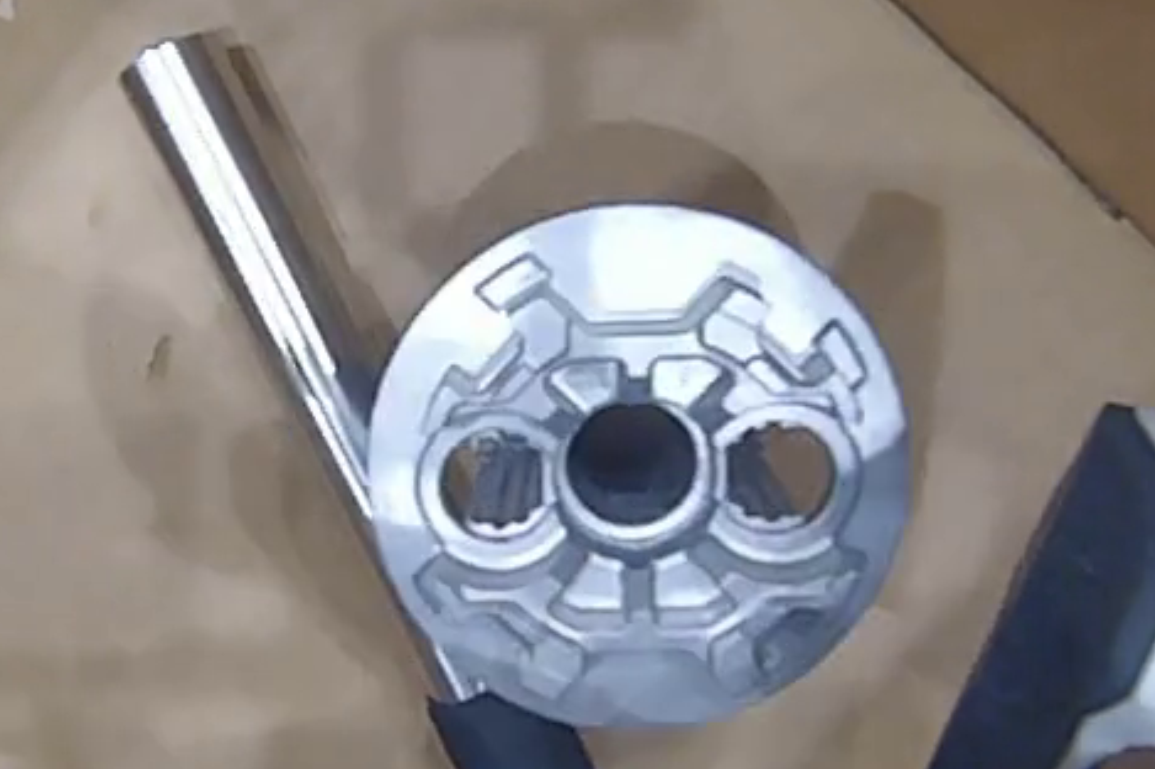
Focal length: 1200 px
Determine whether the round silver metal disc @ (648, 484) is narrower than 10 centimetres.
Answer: Yes.
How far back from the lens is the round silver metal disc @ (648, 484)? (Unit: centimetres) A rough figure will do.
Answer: 12 centimetres.
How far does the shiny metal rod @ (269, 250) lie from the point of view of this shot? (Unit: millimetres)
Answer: 166 millimetres.
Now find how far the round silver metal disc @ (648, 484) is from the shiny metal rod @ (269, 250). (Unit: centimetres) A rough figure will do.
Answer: 7 centimetres.
